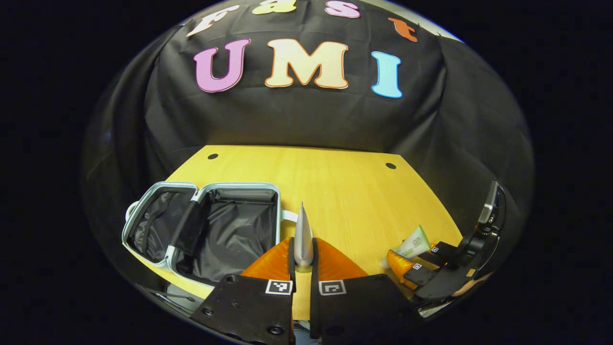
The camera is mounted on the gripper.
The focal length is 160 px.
[request] Guess how far the wooden table at (x=335, y=182) is from the lens. (in millimetres) Format: JSON
[reply] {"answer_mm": 522}
[request] Quick one: depth of the silvery tube at (x=302, y=223) (millimetres)? Format: JSON
[reply] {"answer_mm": 119}
[request] how far away is the spot at pixel (x=187, y=166) from the camera in this shot
(in millimetres) Format: JSON
[reply] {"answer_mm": 562}
[request] What's the camera depth reading for the spot at pixel (x=261, y=170) (millimetres)? Format: JSON
[reply] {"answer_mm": 566}
[request] closer to camera: the spot at pixel (x=392, y=124) or the spot at pixel (x=209, y=206)? Format: JSON
[reply] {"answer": "spot at pixel (x=209, y=206)"}
[request] depth of the spot at pixel (x=287, y=115)
(in millimetres) Format: JSON
[reply] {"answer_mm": 623}
[request] Could you work out the distance between the spot at pixel (x=287, y=115) and the silvery tube at (x=302, y=223) (millimetres)? Format: JSON
[reply] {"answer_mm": 613}
